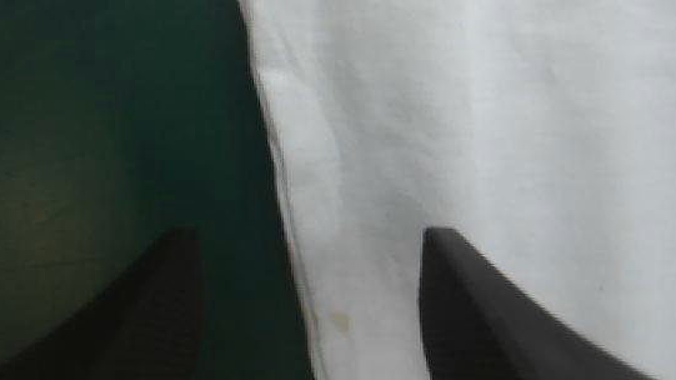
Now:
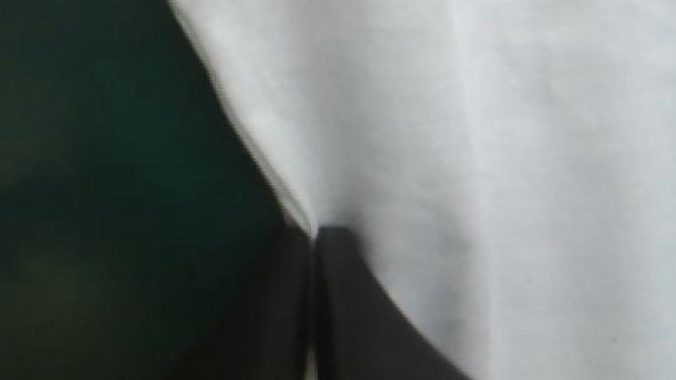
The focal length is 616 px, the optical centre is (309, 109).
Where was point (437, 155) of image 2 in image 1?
[458, 120]
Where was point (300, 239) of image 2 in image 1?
on the gripper
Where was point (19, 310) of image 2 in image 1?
[126, 222]
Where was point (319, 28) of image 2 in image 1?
[371, 15]
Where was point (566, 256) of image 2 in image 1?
[562, 215]
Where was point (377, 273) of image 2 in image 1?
[406, 211]
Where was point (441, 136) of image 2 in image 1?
[462, 105]
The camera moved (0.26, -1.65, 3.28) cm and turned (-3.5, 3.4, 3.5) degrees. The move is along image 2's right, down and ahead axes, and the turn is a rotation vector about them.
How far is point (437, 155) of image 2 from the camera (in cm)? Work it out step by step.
In image 1: (458, 120)
Lens distortion: small
Without the rotation = (458, 120) rotated by (3.5, -3.4, -3.5) degrees = (419, 75)
Disparity in y = 75 - 155 = -80 px
Pixels from centre = 75 - 109 = -34 px
Depth = (focal length · move down - pixels from centre · move ahead) / disparity = (616 · (-1.65) - (-34) · 3.28) / (-80) = (-1016.4 - (-111.52)) / (-80) = -904.88 / (-80) = 11.3 cm
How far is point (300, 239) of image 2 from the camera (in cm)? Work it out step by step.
In image 1: it moves with the camera, so can't triangulate
Depth by eye ≈ 10.9 cm
